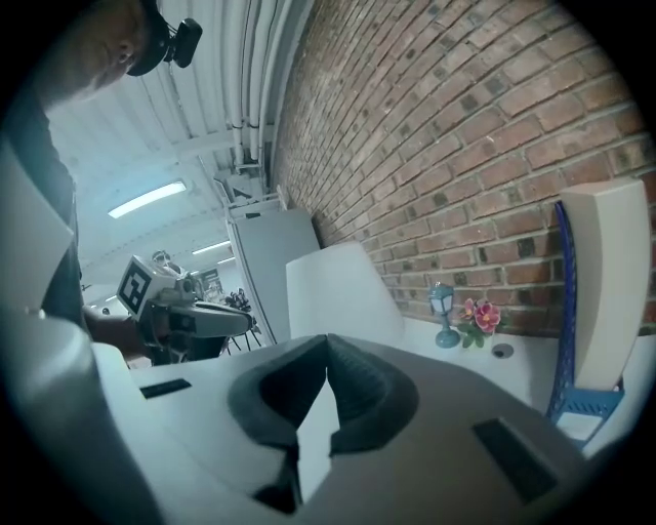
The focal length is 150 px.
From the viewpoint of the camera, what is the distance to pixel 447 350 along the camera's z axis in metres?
0.331

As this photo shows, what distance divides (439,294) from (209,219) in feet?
13.270

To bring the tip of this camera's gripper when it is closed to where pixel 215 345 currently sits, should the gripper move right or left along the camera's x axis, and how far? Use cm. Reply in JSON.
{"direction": "left", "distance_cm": 15.6}

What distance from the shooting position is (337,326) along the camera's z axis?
196mm

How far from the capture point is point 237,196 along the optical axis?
6.296 ft

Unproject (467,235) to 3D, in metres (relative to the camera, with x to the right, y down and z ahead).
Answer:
(0.362, -0.068, 0.315)

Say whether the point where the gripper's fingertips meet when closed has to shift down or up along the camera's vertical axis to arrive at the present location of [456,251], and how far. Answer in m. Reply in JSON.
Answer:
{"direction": "up", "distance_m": 0.080}

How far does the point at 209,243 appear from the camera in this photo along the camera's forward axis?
134.43 inches

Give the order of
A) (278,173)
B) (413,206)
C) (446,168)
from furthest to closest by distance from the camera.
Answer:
1. (278,173)
2. (413,206)
3. (446,168)

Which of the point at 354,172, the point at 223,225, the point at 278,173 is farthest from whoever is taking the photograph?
the point at 223,225

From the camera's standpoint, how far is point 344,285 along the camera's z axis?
21.1 cm

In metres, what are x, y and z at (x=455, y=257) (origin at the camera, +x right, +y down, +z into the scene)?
(0.361, -0.010, 0.363)

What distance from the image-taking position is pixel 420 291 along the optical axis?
0.509m

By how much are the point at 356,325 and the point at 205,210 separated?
147.30 inches

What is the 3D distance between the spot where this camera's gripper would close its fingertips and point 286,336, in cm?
92.2

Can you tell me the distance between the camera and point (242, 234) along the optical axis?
866 millimetres

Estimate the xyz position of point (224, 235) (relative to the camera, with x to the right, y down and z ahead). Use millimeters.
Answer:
(-2702, -694, 3628)

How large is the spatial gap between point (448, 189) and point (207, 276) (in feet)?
14.566

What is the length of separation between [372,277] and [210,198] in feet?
10.970

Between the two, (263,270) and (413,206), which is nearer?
(413,206)

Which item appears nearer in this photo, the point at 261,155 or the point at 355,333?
the point at 355,333

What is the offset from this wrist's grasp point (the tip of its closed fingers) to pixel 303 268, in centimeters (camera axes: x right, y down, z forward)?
(-2.9, -4.3, 12.9)

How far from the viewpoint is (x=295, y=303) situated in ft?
0.805

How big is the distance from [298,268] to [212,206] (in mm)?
3506

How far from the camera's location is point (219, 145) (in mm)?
1275

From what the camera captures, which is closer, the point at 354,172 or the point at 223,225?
the point at 354,172

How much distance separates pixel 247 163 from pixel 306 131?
126.7cm
